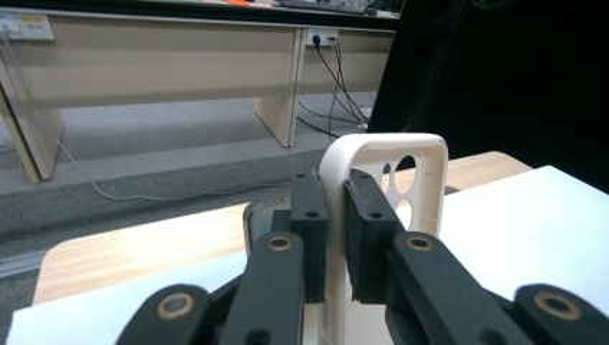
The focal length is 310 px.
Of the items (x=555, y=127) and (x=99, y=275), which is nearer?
(x=99, y=275)

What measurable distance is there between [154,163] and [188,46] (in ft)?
2.044

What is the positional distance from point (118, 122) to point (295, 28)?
1251mm

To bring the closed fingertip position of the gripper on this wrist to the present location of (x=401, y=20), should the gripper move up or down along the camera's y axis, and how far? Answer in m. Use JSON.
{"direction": "up", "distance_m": 0.621}

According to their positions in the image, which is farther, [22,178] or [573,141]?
[22,178]

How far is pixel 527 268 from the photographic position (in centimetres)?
36.0

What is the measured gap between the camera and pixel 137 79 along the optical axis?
1.344 metres

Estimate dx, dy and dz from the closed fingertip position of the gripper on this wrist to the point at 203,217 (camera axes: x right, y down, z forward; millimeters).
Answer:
(-137, 52, 284)

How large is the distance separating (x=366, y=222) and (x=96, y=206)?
1530 millimetres

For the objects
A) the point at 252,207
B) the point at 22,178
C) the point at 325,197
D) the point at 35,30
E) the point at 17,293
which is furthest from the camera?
the point at 22,178

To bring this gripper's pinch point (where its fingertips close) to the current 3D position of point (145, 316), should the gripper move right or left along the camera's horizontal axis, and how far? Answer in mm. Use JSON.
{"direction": "left", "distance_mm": 37}

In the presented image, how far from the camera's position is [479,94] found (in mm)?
1252

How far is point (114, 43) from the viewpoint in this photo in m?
1.235

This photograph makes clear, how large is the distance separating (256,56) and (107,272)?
135.2 centimetres

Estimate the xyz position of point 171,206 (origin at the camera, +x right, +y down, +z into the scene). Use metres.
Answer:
(-0.576, 0.150, 1.365)

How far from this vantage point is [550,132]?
1.045m

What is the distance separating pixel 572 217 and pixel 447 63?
1.032 meters

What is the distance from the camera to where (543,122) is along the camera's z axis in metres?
1.061

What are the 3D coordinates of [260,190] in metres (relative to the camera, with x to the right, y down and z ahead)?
(-0.204, 0.089, 1.515)

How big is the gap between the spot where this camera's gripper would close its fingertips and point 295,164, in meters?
1.627

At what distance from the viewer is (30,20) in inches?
42.86

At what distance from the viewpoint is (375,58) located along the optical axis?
1.736 m

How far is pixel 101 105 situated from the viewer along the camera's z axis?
1.345 meters

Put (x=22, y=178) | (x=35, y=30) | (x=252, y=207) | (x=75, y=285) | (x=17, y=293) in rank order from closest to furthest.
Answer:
(x=252, y=207) → (x=75, y=285) → (x=17, y=293) → (x=35, y=30) → (x=22, y=178)

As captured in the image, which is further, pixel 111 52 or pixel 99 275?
pixel 111 52

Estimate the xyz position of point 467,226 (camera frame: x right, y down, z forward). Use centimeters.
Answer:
(22.0, 7.2, 41.2)

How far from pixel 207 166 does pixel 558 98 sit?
1490 mm
